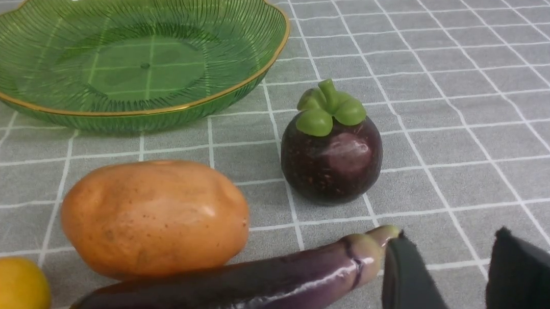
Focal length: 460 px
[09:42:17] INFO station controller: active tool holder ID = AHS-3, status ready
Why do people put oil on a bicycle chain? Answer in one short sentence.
Oil reduces friction and helps keep the chain from rusting.
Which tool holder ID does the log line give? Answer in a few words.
AHS-3
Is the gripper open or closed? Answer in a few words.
It is open.
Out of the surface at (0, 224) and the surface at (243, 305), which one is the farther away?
the surface at (0, 224)
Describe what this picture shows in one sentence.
A black gripper is near a mangosteen, an eggplant, a brownish-orange potato-like object, part of a yellow object and a green ribbed dish on a grey cloth with white grid lines.
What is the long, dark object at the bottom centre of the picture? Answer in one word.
Eggplant
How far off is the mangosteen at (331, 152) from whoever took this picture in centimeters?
24.9 cm
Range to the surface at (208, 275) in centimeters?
19.7 cm
